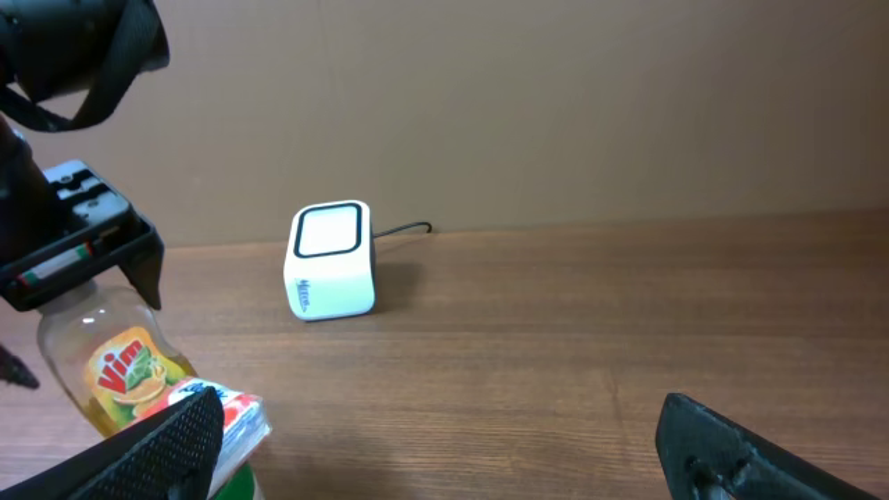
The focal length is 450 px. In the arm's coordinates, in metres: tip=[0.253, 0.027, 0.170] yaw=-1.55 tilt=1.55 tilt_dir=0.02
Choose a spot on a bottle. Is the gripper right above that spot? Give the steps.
Bottle: pixel (115, 363)
Where the gripper would land: below the image
Gap right in the image ≈ -0.211 m
Gap up in the image ≈ 0.145 m
Image right, in the arm's axes = (cos(yaw), sin(yaw)) = (cos(-1.55), sin(-1.55)) = (0.021, -1.000)
Image up, in the arm's axes = (-sin(yaw), cos(yaw)) = (1.000, 0.021)
Move = gap right × image right + gap up × image up = -0.211 × (0.021, -1.000) + 0.145 × (1.000, 0.021) = (0.141, 0.214) m
Target = tip + move = (0.253, 0.027) + (0.141, 0.214) = (0.394, 0.241) m
Length of the move = √(0.141² + 0.214²) = 0.256 m
Lined up (within 0.02 m)? 0.256 ≥ 0.02, so no
